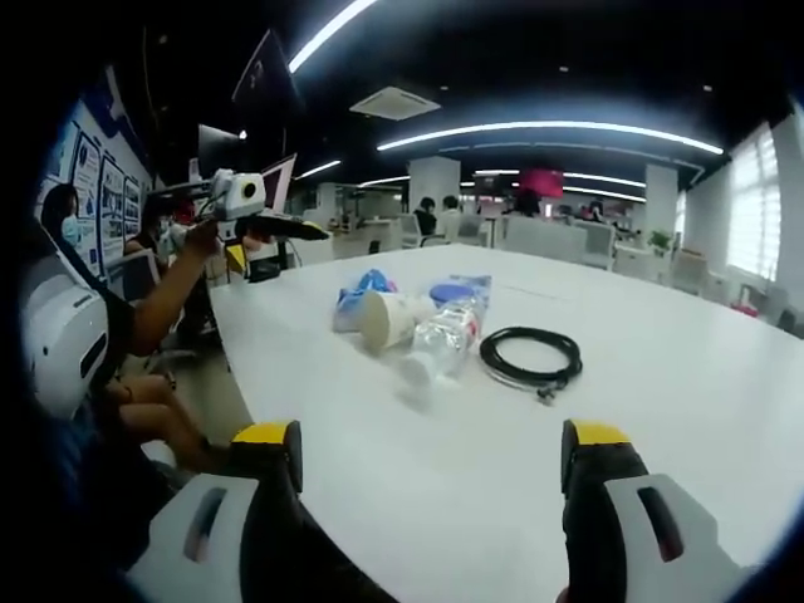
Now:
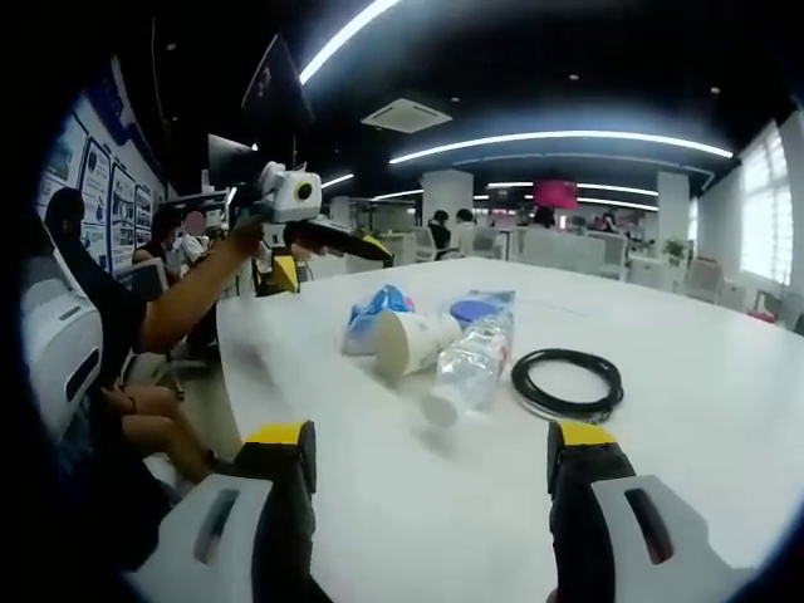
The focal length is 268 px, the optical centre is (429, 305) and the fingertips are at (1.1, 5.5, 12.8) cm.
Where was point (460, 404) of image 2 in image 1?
[432, 370]
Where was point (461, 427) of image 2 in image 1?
[434, 390]
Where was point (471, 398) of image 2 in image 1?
[442, 366]
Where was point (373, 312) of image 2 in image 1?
[359, 293]
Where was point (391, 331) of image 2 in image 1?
[374, 309]
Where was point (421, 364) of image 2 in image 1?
[400, 338]
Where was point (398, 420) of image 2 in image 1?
[380, 386]
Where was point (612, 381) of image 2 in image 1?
[572, 355]
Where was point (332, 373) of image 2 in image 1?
[322, 349]
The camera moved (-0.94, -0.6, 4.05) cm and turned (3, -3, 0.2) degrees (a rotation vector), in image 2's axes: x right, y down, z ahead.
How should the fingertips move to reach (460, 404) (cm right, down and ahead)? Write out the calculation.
Same point in image 1: (432, 370)
Lens distortion: too large to triangulate
Depth by eye ≈ 18.9 cm
Right of the camera ≈ 2.3 cm
Down from the camera ≈ 7.4 cm
Offset = (right, down, depth) − fingertips = (2.3, 7.4, 18.9) − (1.1, 5.5, 12.8) = (1.2, 1.9, 6.1) cm
If I closed now, would that point be between the fingertips? no
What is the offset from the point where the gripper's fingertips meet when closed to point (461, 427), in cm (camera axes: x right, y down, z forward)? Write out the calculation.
Same point in image 1: (434, 390)
Lens distortion: too large to triangulate
Depth by eye ≈ 20.8 cm
Right of the camera ≈ 2.7 cm
Down from the camera ≈ 10.3 cm
Offset = (right, down, depth) − fingertips = (2.7, 10.3, 20.8) − (1.1, 5.5, 12.8) = (1.6, 4.8, 8.0) cm
If I closed now, would that point be between the fingertips? no
